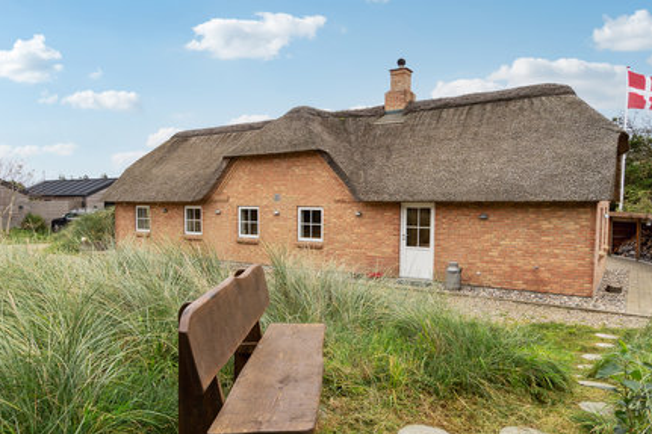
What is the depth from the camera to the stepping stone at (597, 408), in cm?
383.0
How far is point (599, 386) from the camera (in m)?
4.406
